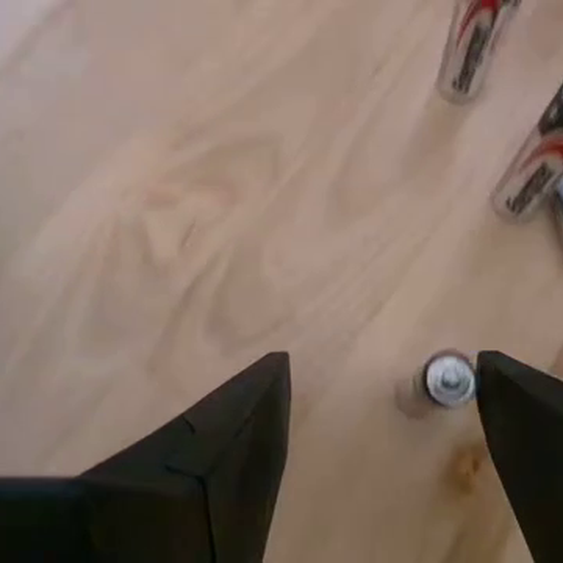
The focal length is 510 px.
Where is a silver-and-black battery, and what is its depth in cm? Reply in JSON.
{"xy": [479, 38], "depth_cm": 13.4}
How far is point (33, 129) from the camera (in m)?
0.151
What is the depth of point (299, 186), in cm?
14.6
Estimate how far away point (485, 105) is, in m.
0.153
